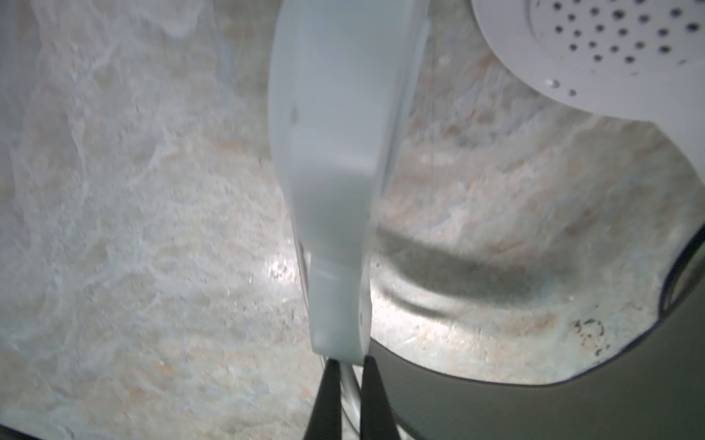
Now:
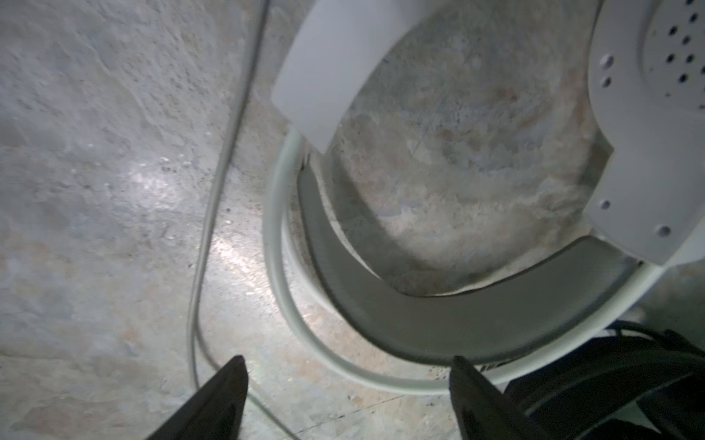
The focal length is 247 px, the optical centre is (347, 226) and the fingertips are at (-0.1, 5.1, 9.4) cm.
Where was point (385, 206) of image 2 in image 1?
[433, 217]
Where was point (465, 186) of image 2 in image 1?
[501, 157]
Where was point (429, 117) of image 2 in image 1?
[429, 128]
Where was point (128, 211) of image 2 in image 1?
[269, 312]
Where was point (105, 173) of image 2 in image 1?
[248, 296]
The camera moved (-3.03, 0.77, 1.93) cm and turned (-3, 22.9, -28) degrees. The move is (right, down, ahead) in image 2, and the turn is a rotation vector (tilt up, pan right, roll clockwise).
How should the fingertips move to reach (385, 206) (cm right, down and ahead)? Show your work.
Match in image 1: (433, 217)
Lens distortion: small
Without the rotation = (433, 217) rotated by (3, -22.9, 28) degrees = (332, 221)
Disparity in x = 332 - 385 = -53 px
Pixels from centre = 332 - 347 = -15 px
Depth = (focal length * move right - pixels from centre * move ahead) / disparity = (247 * (-3.03) - (-15) * 1.93) / (-53) = (-748.41 - (-28.95)) / (-53) = -719.46 / (-53) = 13.6 cm
Right of the camera = (x - centre x) * depth / focal length = (385 - 347) * 13.6 / 247 = 2.1 cm
Down from the camera = (y - centre y) * depth / focal length = (206 - 226) * 13.6 / 247 = -1.1 cm
From the fingertips = (right, down, depth) - fingertips = (2.1, -1.1, 13.6) - (-0.1, 5.1, 9.4) = (2.2, -6.2, 4.2) cm
Would closing now pinch that exact spot? no
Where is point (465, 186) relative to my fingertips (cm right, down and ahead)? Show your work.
Match in image 1: (501, 157)
Lens distortion: small
Without the rotation = (501, 157) rotated by (3, -22.9, 28) degrees = (404, 203)
Disparity in x = 404 - 465 = -61 px
Pixels from centre = 404 - 347 = 57 px
Depth = (focal length * move right - pixels from centre * move ahead) / disparity = (247 * (-3.03) - 57 * 1.93) / (-61) = (-748.41 - 110.01) / (-61) = -858.42 / (-61) = 14.1 cm
Right of the camera ~ 6.7 cm
Down from the camera ~ -2.1 cm
From the fingertips = (right, down, depth) - fingertips = (6.7, -2.1, 14.1) - (-0.1, 5.1, 9.4) = (6.8, -7.2, 4.7) cm
Would closing now pinch that exact spot? no
